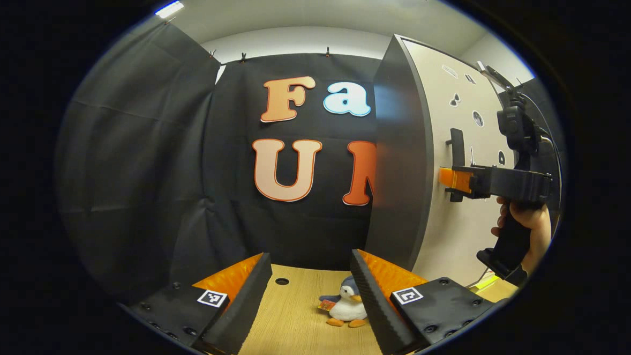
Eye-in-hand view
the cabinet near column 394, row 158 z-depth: 43.0 cm
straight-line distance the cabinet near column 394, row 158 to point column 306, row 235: 54.0 cm
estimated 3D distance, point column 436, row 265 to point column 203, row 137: 106.2 cm
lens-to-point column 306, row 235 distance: 74.4 cm
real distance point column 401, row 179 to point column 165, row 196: 84.6 cm
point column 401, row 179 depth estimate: 37.8 cm
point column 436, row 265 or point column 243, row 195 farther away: point column 243, row 195
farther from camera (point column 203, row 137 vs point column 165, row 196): point column 203, row 137
